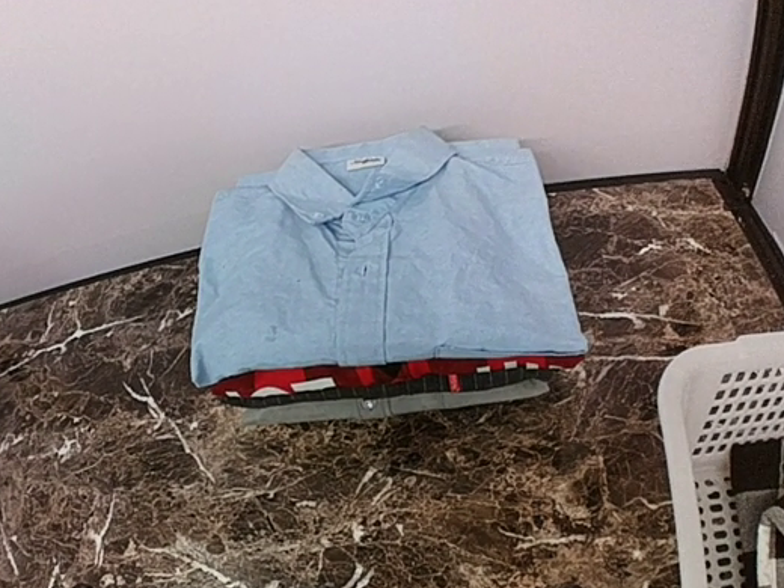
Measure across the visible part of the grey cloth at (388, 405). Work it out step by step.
Actual span ≈ 24.2 cm
Edge pixels: (243, 420), (547, 390)
Apparent span = sqrt((547 - 243)^2 + (420 - 390)^2) = 305 px
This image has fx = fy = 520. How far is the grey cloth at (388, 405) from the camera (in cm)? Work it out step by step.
Depth = focal length * actual span / apparent span = 520 * 24.2 / 305 = 41.3 cm
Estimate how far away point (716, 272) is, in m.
0.366
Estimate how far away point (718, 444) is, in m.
0.273
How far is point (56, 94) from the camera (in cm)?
43.9
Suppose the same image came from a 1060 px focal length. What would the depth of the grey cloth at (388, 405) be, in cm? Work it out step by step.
Depth = focal length * actual span / apparent span = 1060 * 24.2 / 305 = 84.1 cm
